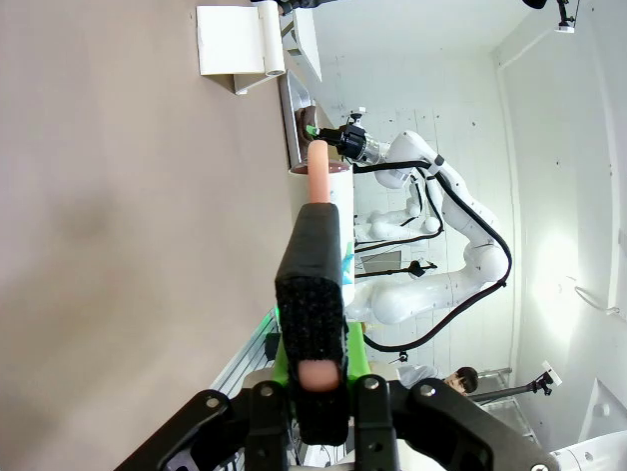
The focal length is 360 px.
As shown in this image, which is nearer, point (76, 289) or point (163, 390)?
point (76, 289)

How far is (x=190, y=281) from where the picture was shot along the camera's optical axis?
352 millimetres

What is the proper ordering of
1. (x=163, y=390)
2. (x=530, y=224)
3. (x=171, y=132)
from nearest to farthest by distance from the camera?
(x=163, y=390) → (x=171, y=132) → (x=530, y=224)

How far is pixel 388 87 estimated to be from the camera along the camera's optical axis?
12.336 ft

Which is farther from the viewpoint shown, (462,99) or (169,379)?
(462,99)

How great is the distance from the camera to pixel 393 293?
3.381 feet

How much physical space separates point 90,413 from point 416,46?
428.4cm

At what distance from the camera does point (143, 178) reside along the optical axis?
0.287 metres

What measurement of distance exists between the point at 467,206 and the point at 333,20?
10.308ft

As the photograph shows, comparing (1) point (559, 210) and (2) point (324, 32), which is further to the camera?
(2) point (324, 32)

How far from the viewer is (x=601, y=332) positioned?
1.994 metres

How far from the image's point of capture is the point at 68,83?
0.194 m

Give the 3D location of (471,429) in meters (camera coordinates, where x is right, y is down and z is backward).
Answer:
(0.040, 0.049, -0.076)

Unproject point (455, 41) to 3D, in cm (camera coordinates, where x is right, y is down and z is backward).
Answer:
(153.6, -214.3, -335.5)

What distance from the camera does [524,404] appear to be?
3391mm

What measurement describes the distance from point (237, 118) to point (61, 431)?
0.475 meters

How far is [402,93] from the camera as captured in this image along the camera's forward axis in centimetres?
374.2

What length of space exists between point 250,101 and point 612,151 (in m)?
2.399

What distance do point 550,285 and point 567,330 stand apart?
19.87 inches

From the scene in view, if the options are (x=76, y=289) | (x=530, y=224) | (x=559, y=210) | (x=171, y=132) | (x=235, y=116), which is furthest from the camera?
(x=530, y=224)

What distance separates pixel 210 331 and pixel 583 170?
112.41 inches

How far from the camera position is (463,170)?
3.733 metres

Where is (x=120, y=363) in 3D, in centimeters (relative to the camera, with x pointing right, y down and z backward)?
(-14.4, 9.3, -22.9)
